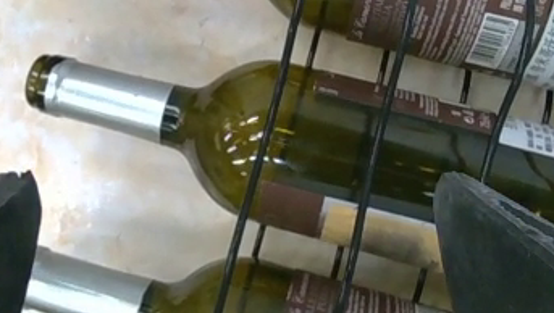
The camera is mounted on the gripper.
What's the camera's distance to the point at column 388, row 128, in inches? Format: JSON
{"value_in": 11.6}
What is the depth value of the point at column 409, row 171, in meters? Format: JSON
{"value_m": 0.289}
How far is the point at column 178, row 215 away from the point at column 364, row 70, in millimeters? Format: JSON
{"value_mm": 125}
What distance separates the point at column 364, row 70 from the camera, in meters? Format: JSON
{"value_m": 0.369}
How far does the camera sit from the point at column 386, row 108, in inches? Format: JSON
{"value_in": 11.4}
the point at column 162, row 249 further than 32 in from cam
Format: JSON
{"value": false}
